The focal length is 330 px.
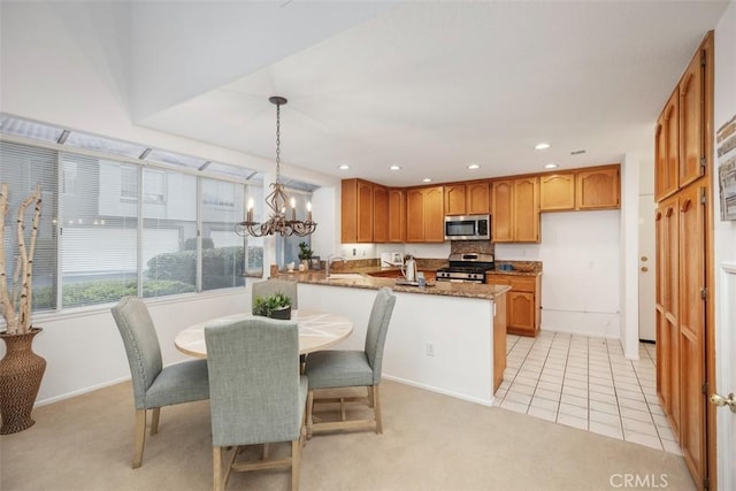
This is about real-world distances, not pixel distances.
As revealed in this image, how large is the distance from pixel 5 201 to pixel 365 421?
113 inches

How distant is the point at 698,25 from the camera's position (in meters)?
1.55

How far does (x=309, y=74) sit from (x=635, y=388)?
12.3 feet

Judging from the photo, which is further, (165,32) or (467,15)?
(165,32)

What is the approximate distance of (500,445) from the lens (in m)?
2.16

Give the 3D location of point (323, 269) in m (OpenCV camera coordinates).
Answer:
(-0.67, 0.36, 5.01)

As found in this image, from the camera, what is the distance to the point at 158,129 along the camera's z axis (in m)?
3.07

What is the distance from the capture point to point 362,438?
223 centimetres

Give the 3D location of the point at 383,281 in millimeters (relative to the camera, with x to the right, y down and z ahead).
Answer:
(173, 397, 3711)

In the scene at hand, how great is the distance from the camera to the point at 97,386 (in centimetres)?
294

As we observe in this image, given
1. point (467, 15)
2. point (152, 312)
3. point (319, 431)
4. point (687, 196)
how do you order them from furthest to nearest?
point (152, 312), point (319, 431), point (687, 196), point (467, 15)

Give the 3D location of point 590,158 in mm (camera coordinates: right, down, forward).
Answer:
(2641, -1037, 3955)

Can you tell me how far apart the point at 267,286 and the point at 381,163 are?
85.5 inches

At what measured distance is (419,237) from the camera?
588 centimetres

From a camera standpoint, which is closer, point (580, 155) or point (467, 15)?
point (467, 15)

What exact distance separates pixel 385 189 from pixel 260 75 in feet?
13.3

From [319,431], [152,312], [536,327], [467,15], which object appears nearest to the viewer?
[467,15]

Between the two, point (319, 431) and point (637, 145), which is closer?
point (319, 431)

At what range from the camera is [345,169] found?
4594 mm

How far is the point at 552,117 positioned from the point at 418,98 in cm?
118

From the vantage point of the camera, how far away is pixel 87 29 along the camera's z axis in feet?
8.91

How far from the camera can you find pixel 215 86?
87.5 inches

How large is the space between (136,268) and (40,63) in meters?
1.81
